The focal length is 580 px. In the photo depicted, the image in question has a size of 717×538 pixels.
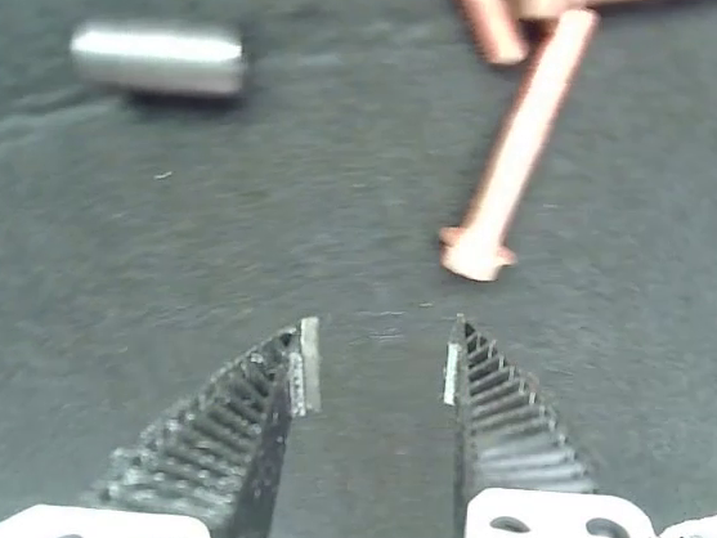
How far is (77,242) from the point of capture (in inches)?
6.56

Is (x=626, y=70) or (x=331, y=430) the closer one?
(x=626, y=70)

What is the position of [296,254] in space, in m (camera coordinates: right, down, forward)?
(-0.018, -0.004, 0.167)

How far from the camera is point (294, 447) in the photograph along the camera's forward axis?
0.195 meters

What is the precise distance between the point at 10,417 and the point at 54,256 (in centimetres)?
6.4

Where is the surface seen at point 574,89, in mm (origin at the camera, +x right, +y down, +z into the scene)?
(52, -43, 141)

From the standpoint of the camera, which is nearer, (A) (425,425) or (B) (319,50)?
(B) (319,50)

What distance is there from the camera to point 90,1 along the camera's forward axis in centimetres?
14.0

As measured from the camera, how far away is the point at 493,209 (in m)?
0.149

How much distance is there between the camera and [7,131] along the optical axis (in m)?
0.154

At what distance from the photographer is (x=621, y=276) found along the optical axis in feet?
0.536

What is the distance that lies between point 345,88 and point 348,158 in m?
0.018

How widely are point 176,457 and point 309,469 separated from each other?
11.9 centimetres

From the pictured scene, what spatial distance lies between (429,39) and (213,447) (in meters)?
0.105

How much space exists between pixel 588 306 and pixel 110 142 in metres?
0.140

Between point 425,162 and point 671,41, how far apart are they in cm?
6.3

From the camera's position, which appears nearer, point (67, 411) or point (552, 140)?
point (552, 140)

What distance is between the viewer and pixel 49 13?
5.56 inches

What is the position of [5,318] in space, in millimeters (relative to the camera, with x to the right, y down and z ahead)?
(-106, 15, 178)

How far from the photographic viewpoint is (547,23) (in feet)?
0.432

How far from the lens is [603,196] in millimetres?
153
